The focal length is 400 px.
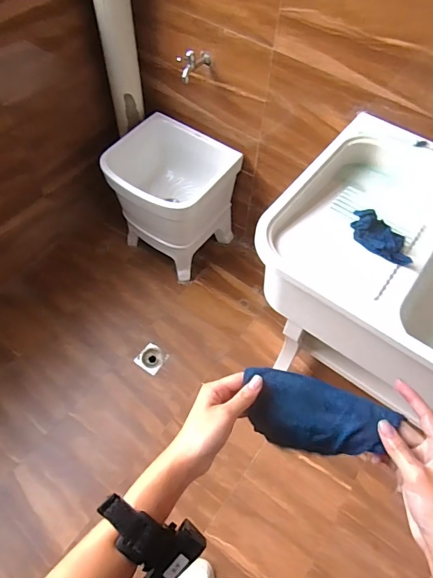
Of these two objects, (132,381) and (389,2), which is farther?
(132,381)

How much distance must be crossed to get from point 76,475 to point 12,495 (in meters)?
0.20

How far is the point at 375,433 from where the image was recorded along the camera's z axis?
395 mm

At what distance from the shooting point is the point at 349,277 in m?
0.85

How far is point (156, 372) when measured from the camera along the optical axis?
1.51 m

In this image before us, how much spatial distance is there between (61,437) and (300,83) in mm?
1370

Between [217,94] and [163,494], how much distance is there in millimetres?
1325

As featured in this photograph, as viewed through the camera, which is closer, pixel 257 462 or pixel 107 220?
pixel 257 462

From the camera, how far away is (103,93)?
160.8cm

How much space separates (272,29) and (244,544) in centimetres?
153.9

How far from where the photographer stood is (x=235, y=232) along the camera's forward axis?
1.85 m

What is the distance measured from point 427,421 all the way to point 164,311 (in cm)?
138.2

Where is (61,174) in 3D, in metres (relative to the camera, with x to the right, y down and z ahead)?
(-0.655, -0.484, 1.711)

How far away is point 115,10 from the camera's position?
4.272 feet

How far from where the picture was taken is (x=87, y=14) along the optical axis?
1.40 m

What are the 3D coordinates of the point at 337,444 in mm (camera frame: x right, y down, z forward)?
(123, 159, 413)

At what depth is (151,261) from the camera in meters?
1.79

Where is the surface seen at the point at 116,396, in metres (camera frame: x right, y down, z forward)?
(-0.359, 0.387, 1.457)

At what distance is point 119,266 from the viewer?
5.931 ft

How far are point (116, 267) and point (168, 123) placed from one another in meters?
0.66

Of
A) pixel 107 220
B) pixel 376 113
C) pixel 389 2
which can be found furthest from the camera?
pixel 107 220

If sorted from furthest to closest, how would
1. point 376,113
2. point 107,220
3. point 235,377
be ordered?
point 107,220 → point 376,113 → point 235,377

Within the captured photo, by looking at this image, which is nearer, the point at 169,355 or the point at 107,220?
the point at 169,355
